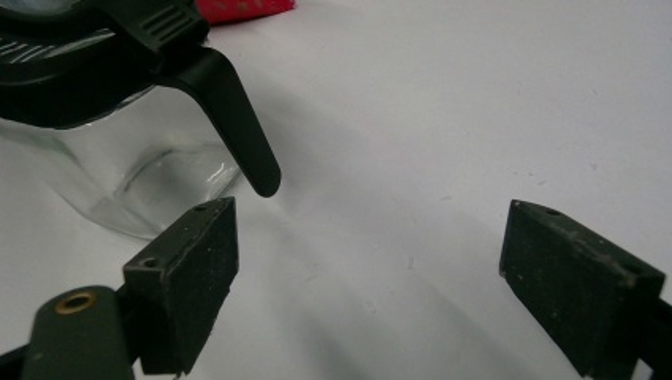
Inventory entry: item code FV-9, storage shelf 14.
[request] Depth-wise, the point at (536, 108) or the point at (249, 361): which comes first? Reply in plain English.
[reply] The point at (249, 361) sits closer.
[request] How far does the spot at (240, 130) lie from the point of view of this shot in m? Reply in plain English.
[reply] Estimated at 0.12 metres.
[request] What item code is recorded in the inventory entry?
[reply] Item code FV-9
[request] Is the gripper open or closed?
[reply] The gripper is open.
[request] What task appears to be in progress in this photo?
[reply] The gripper appears to be approaching a clear container with a black top, possibly to grasp it.
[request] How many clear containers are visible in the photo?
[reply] There is one clear container visible.
